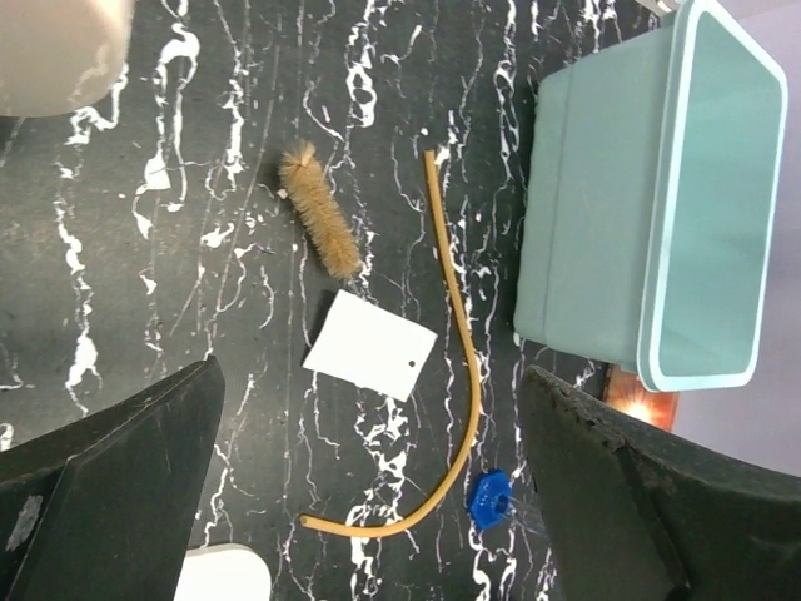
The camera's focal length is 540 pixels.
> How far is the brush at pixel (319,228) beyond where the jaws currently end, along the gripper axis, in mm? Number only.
183
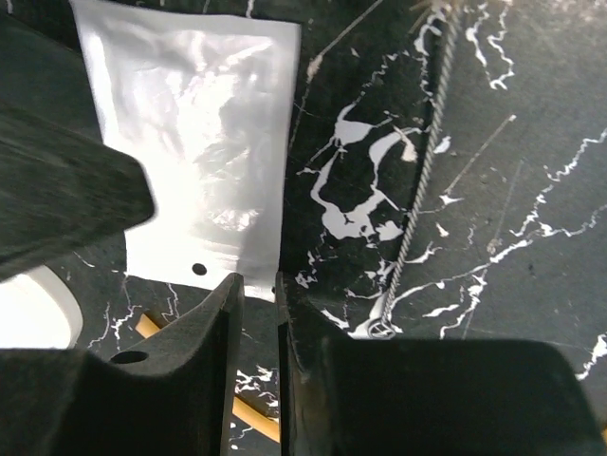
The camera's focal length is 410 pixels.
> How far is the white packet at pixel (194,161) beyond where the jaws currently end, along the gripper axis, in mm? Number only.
19
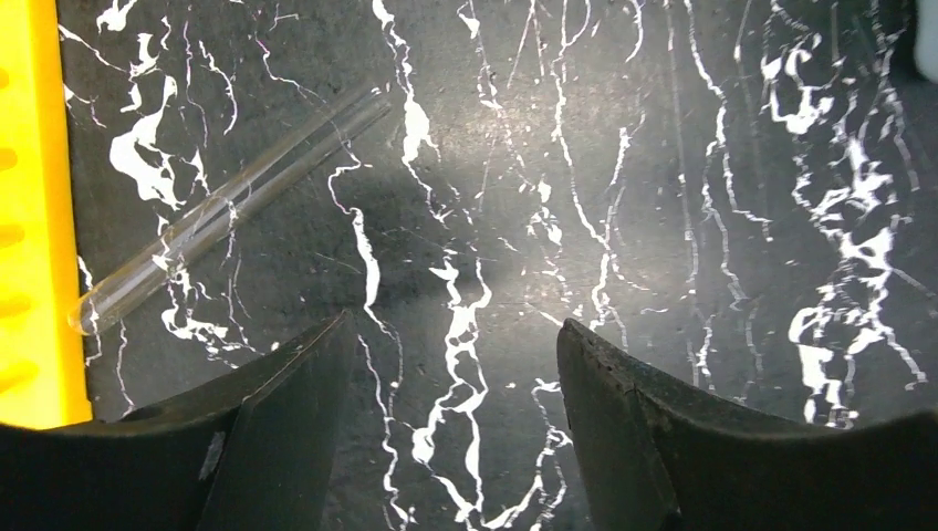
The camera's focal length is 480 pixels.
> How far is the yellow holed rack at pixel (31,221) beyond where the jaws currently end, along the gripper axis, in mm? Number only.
66
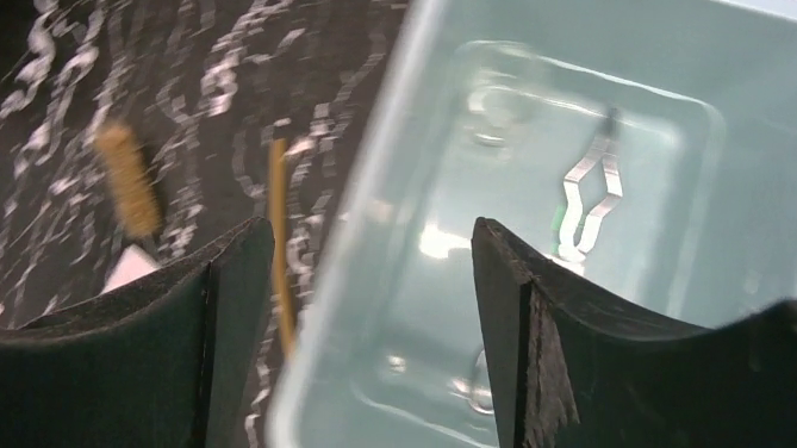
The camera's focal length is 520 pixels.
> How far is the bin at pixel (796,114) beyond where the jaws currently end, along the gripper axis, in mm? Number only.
105
